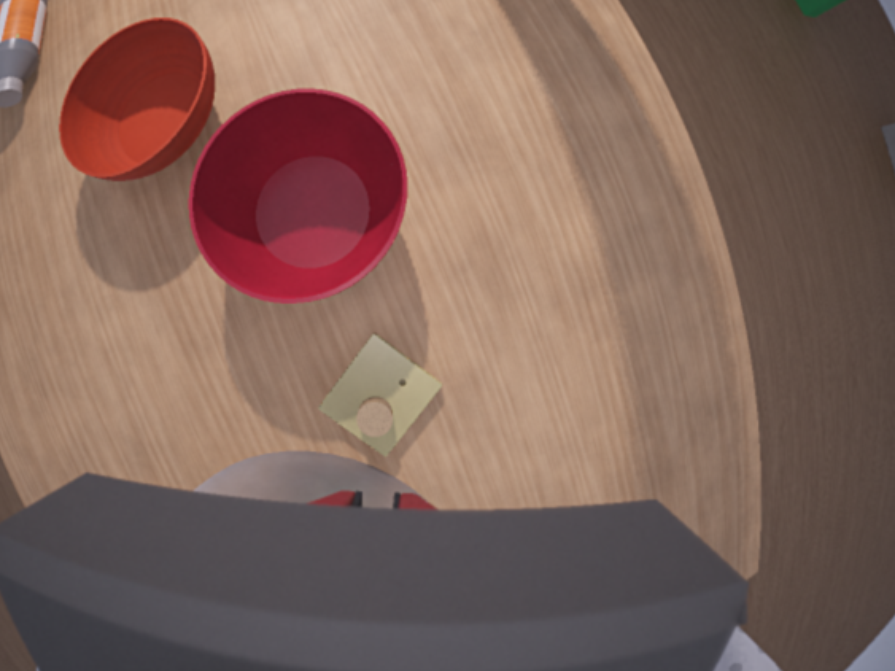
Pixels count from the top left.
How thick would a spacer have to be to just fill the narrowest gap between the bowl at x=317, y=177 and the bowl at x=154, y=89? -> 3 cm
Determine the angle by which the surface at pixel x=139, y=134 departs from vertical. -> 90°
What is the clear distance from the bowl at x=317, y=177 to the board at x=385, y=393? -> 4 cm
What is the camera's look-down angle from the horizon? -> 81°
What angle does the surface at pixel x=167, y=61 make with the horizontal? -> 52°
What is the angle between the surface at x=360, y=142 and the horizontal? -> 66°
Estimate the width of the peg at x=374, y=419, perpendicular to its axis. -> 2 cm
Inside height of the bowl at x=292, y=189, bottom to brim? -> 6 cm
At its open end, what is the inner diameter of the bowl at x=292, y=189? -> 11 cm
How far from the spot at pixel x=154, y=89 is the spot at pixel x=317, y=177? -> 16 cm
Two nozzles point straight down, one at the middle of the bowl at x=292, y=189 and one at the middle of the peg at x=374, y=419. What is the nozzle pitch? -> 14 cm
